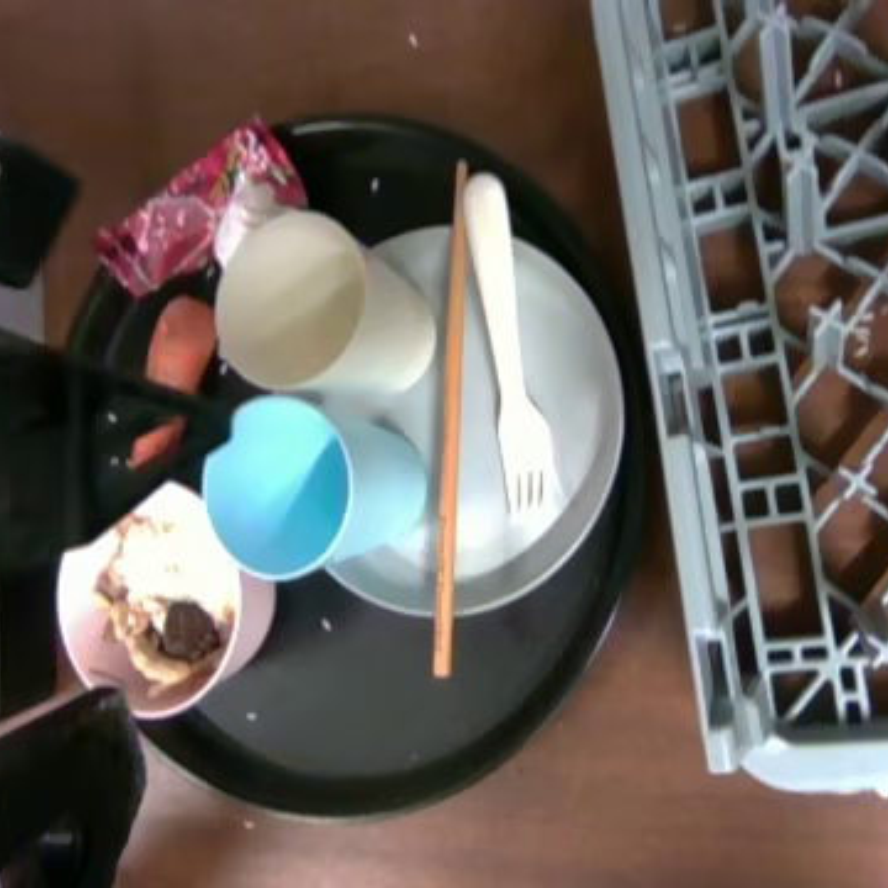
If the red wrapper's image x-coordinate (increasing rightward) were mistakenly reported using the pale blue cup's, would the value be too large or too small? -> Too large
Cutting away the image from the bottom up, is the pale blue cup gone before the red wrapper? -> Yes
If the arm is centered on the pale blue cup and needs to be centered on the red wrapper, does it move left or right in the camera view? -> Left
